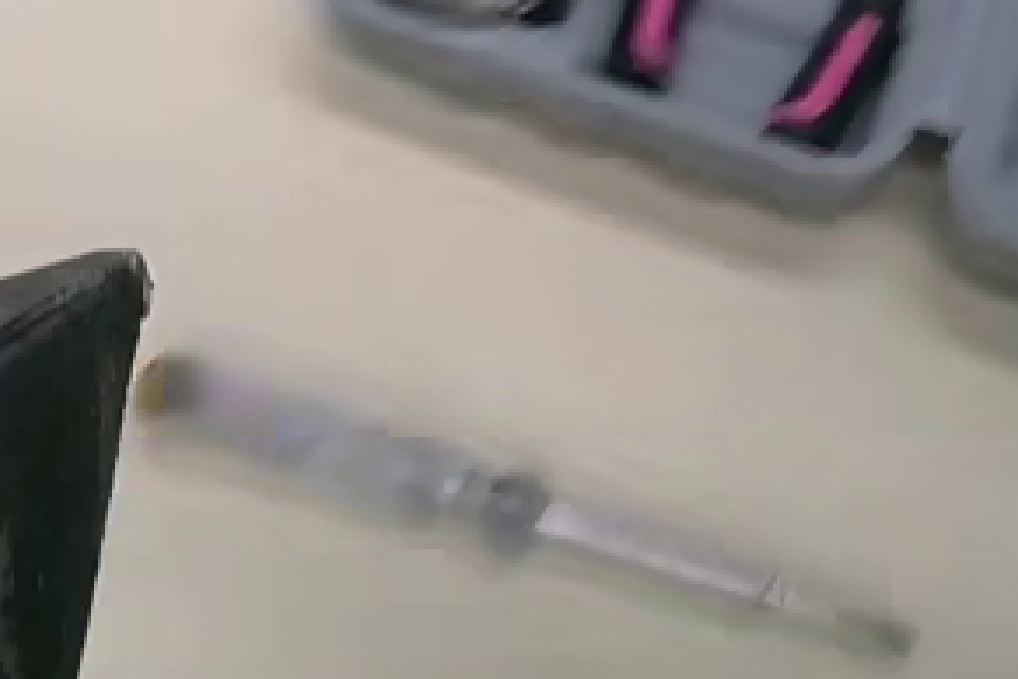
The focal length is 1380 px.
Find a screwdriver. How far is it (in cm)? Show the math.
Location: (522, 509)
Edges: (510, 557), (539, 474)
Size in the image = sqrt((539 - 510)^2 + (557 - 474)^2) = 88 px
True size ≈ 1.4 cm
Distance = focal length * true size / size in the image = 1380 * 1.4 / 88 = 22.0 cm
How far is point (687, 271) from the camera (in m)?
0.25
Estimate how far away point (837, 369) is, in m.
0.24
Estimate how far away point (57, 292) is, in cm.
8.8
